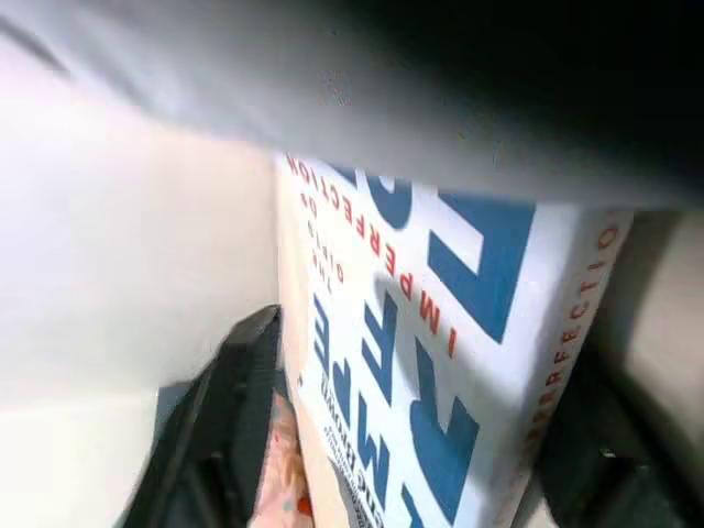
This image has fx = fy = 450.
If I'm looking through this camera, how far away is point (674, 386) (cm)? Roughly 6.9cm.
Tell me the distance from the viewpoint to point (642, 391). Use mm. Point (642, 391) sits about 73mm away.
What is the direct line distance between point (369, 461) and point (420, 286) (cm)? I'd say 9.4cm.
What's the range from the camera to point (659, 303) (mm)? The depth is 66mm.
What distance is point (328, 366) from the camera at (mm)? Around 204mm.
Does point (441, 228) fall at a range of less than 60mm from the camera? no
